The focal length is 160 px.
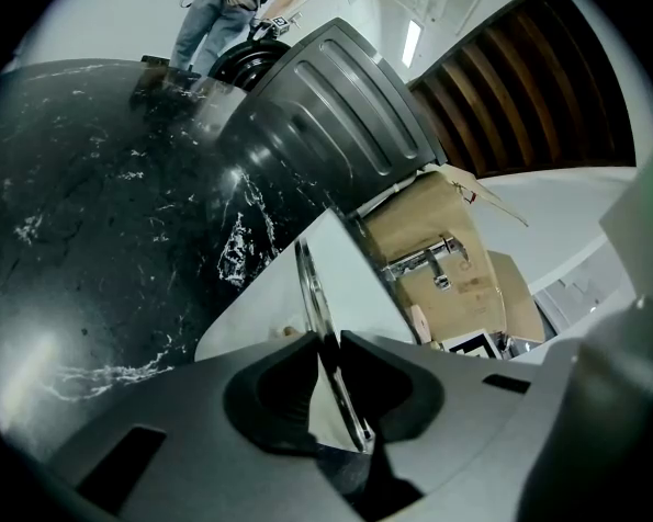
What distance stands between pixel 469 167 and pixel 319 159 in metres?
2.075

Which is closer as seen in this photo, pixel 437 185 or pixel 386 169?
pixel 437 185

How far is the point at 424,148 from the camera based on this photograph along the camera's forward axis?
0.378 m

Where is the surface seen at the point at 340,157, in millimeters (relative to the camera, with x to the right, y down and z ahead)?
(43, -310, 442)

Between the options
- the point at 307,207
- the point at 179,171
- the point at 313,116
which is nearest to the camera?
the point at 179,171

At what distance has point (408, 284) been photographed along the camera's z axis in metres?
0.470

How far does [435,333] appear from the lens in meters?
0.518

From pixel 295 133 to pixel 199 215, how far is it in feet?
1.101

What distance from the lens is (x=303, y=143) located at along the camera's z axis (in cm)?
31.3

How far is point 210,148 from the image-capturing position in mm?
106

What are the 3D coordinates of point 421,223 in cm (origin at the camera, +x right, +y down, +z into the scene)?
(23.8, -9.2, 37.3)

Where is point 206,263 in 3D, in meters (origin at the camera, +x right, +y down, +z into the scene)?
(-0.066, 0.002, 0.080)

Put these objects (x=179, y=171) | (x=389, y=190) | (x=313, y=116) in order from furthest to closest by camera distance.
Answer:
(x=389, y=190) → (x=313, y=116) → (x=179, y=171)

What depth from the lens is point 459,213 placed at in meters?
0.317

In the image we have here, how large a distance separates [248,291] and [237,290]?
2.2cm

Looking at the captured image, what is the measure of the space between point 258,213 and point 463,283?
516 millimetres

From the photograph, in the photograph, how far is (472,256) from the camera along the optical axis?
0.342m

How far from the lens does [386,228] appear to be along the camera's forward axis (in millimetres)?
451

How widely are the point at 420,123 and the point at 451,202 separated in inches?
9.64

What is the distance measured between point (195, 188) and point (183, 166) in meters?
0.021

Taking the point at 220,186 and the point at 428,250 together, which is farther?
the point at 428,250

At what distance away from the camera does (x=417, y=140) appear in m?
0.369
